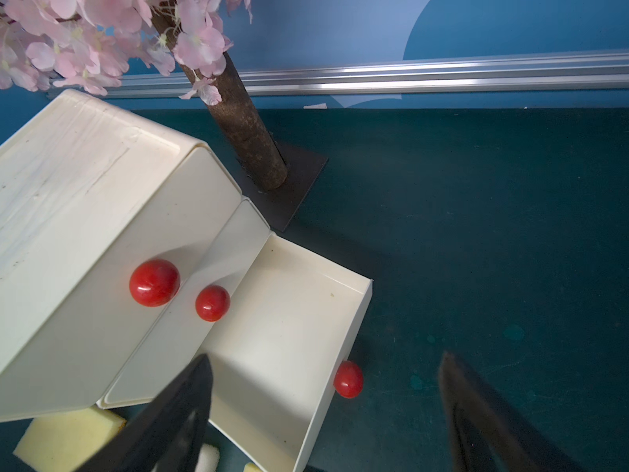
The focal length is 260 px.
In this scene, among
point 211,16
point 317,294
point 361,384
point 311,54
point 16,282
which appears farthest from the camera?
point 311,54

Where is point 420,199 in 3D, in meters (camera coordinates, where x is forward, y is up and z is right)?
(0.388, 0.051, 0.159)

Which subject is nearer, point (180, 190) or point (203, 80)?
point (180, 190)

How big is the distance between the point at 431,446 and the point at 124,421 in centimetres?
36.0

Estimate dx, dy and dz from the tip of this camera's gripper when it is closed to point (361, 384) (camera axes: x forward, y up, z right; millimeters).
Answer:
(180, -96, 46)

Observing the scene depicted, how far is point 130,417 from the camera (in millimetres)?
347

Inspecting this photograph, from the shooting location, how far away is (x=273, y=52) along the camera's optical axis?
0.471 metres

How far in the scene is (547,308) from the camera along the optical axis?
0.295 m

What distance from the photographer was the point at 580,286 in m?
0.296

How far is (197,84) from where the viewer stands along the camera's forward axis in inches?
9.70

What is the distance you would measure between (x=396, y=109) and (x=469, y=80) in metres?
0.124

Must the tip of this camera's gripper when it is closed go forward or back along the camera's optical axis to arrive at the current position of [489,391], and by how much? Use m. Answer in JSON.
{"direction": "back", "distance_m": 0.022}

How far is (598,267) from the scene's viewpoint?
300 millimetres

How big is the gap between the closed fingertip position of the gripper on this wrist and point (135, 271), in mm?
160

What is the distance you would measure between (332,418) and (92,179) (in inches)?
12.34

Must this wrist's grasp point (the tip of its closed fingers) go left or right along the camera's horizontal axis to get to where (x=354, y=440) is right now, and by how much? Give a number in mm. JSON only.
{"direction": "right", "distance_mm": 40}

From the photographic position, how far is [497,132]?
1.335 ft

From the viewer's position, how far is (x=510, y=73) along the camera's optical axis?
36.6 cm

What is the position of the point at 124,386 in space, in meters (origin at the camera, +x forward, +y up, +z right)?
(0.220, -0.113, -0.152)

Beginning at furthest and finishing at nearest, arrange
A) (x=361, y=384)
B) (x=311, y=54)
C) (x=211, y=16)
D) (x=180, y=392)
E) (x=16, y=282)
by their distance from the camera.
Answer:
(x=311, y=54), (x=361, y=384), (x=211, y=16), (x=16, y=282), (x=180, y=392)

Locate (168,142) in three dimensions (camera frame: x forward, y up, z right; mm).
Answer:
(207, 69, -115)

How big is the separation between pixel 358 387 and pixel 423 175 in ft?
0.967

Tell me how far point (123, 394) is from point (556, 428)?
0.389 metres

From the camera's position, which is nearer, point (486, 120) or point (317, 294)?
point (317, 294)

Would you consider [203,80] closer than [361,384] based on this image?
Yes

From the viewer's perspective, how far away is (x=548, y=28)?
34.2 centimetres

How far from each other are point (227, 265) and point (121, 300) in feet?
0.328
